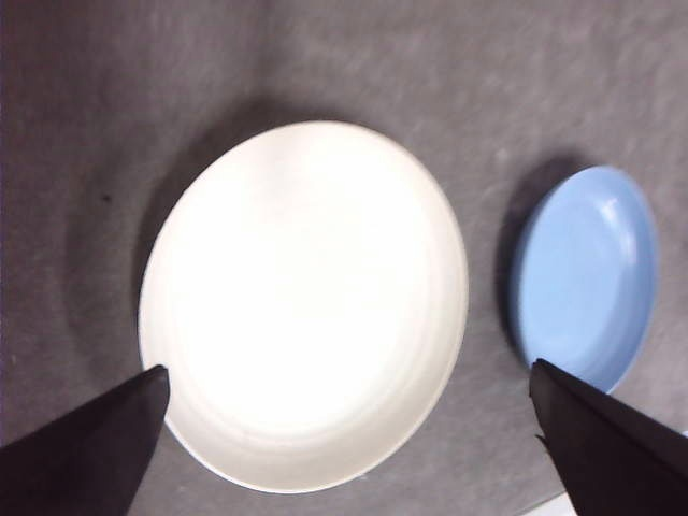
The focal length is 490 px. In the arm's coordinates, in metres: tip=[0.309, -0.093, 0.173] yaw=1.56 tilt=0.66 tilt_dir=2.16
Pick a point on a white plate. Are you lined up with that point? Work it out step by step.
White plate: pixel (304, 295)
Where the gripper would land if it went straight down: (194, 317)
Offset right in the picture ≈ 0.064 m
Offset up in the picture ≈ 0.009 m
Picture right, in the arm's axes = (cos(yaw), sin(yaw)) = (cos(1.56), sin(1.56)) = (0.011, 1.000)
Picture up, in the arm's axes = (-sin(yaw), cos(yaw)) = (-1.000, 0.011)
Move = offset right × picture right + offset up × picture up = 0.064 × (0.011, 1.000) + 0.009 × (-1.000, 0.011) = (-0.008, 0.064) m
New position = tip + move = (0.309, -0.093) + (-0.008, 0.064) = (0.301, -0.029) m
Length of the move = √((-0.008)² + 0.064²) = 0.064 m
Lined up (within 0.02 m)? 0.064 ≥ 0.02, so no
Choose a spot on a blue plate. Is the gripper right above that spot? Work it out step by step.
Blue plate: pixel (584, 278)
Where the gripper would land if it went straight down: (194, 317)
Offset right in the picture ≈ 0.337 m
Offset up in the picture ≈ 0.009 m
Picture right, in the arm's axes = (cos(yaw), sin(yaw)) = (cos(1.56), sin(1.56)) = (0.011, 1.000)
Picture up, in the arm's axes = (-sin(yaw), cos(yaw)) = (-1.000, 0.011)
Move = offset right × picture right + offset up × picture up = 0.337 × (0.011, 1.000) + 0.009 × (-1.000, 0.011) = (-0.005, 0.337) m
New position = tip + move = (0.309, -0.093) + (-0.005, 0.337) = (0.304, 0.244) m
Length of the move = √((-0.005)² + 0.337²) = 0.337 m
Lined up (within 0.02 m)? 0.337 ≥ 0.02, so no
